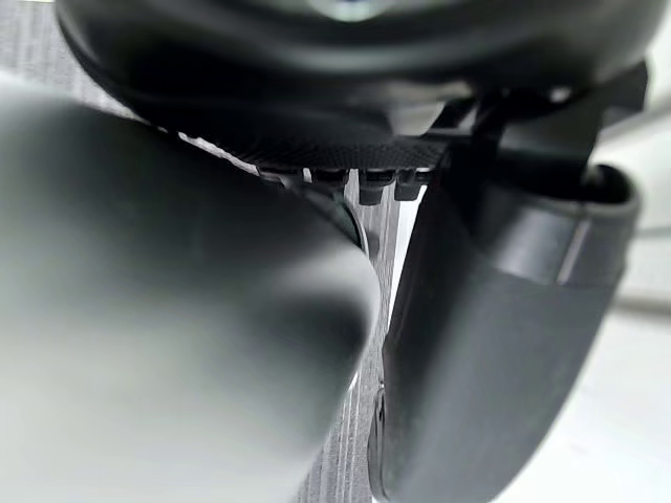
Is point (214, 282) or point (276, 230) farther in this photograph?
point (276, 230)

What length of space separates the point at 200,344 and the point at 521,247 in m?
0.058

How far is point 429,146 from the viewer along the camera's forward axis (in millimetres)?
59

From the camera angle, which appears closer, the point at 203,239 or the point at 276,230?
the point at 203,239

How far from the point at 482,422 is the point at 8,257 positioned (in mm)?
83

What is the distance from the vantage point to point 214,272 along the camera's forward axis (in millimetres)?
66

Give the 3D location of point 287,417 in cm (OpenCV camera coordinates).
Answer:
(-1.4, 3.5, 7.2)

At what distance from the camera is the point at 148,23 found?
4.1 cm

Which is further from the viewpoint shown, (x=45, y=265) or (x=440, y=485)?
(x=440, y=485)

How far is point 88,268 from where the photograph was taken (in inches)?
1.98

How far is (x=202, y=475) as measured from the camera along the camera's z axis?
6.0cm

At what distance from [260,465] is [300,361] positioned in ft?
0.077

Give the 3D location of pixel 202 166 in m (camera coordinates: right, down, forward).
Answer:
(-0.034, -0.023, 0.072)

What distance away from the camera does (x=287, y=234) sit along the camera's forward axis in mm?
90

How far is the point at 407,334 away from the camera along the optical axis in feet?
0.204

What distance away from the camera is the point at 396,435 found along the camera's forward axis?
0.226 ft

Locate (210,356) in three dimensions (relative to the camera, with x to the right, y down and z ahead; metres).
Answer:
(-0.028, 0.018, 0.061)

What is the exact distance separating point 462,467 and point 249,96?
0.267ft

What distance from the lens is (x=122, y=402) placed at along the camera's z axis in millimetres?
52
